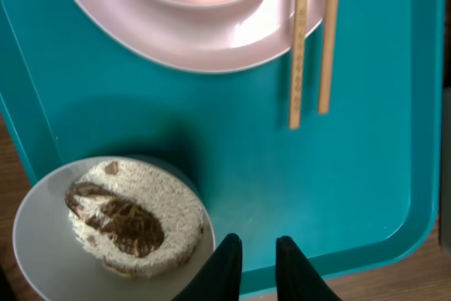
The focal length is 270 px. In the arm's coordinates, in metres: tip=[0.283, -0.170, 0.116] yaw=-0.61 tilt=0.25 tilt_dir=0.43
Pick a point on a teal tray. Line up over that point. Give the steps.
Teal tray: pixel (330, 183)
Going straight down, the gripper lands at: (238, 158)
Offset right in the picture ≈ 0.076 m
Offset up in the picture ≈ -0.024 m
Picture right, in the arm's axes = (cos(yaw), sin(yaw)) = (cos(-0.61), sin(-0.61)) = (0.820, -0.573)
Picture up, in the arm's axes = (-sin(yaw), cos(yaw)) = (0.573, 0.820)
Move = offset right × picture right + offset up × picture up = 0.076 × (0.820, -0.573) + (-0.024) × (0.573, 0.820) = (0.049, -0.063) m
New position = tip + move = (0.283, -0.170) + (0.049, -0.063) = (0.332, -0.233) m
Length of the move = √(0.049² + (-0.063)²) = 0.080 m
Lined up before moving (within 0.02 m)? 0.080 ≥ 0.02, so no
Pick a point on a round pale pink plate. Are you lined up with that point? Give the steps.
Round pale pink plate: pixel (230, 38)
Going straight down, the gripper lands at: (238, 158)
Offset right in the picture ≈ -0.006 m
Offset up in the picture ≈ 0.086 m
Picture right, in the arm's axes = (cos(yaw), sin(yaw)) = (cos(-0.61), sin(-0.61)) = (0.820, -0.573)
Picture up, in the arm's axes = (-sin(yaw), cos(yaw)) = (0.573, 0.820)
Move = offset right × picture right + offset up × picture up = -0.006 × (0.820, -0.573) + 0.086 × (0.573, 0.820) = (0.044, 0.074) m
New position = tip + move = (0.283, -0.170) + (0.044, 0.074) = (0.327, -0.096) m
Length of the move = √(0.044² + 0.074²) = 0.086 m
Lined up (within 0.02 m)? 0.086 ≥ 0.02, so no
